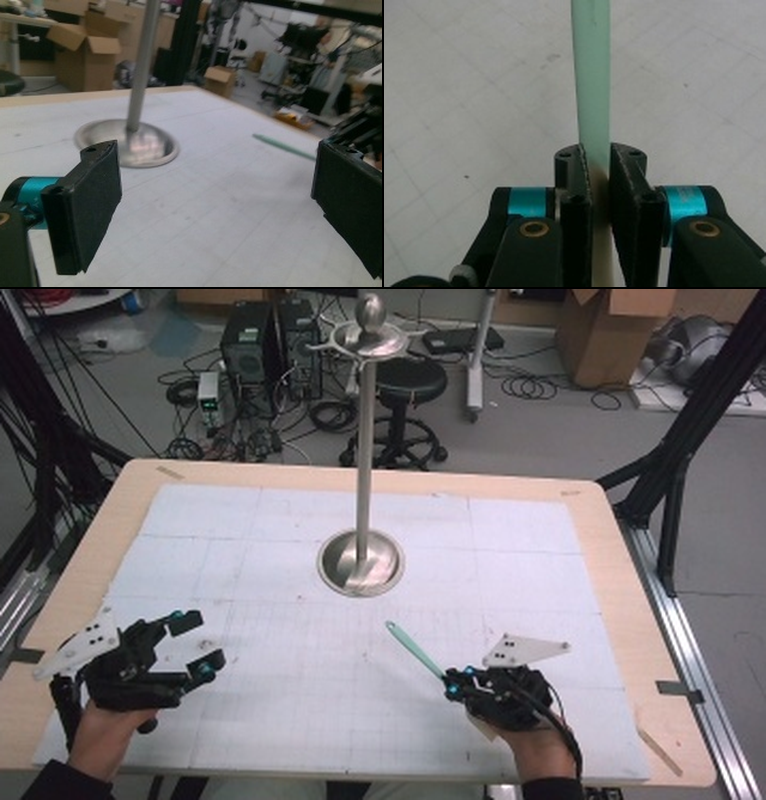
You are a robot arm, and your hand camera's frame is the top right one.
Is the green spatula at x=590, y=67 less than 5 cm out from the lens?
No
From where the camera stands, is the spot at pixel x=584, y=34 or the spot at pixel x=733, y=192 closer? Use a full sentence.
Measured from the camera, the closer of the spot at pixel x=584, y=34 and the spot at pixel x=733, y=192 is the spot at pixel x=584, y=34.
Which is closer: the spot at pixel x=705, y=64, the spot at pixel x=492, y=247? Use a full sentence.
Comparing the spot at pixel x=705, y=64 with the spot at pixel x=492, y=247, the nearer to the camera is the spot at pixel x=492, y=247.
Is the spot at pixel x=564, y=70 located more distant from the camera compared to the spot at pixel x=518, y=8?
No
I want to know how far the green spatula at x=590, y=67 is from the spot at pixel x=705, y=64. Use a full sentence.
The direct distance between the green spatula at x=590, y=67 and the spot at pixel x=705, y=64 works out to 12.6 cm.
How far do you reckon the spot at pixel x=733, y=192 is from the spot at pixel x=564, y=70? Use a full sentence.
A string stretched from the spot at pixel x=733, y=192 to the spot at pixel x=564, y=70 would measure 11.8 cm.
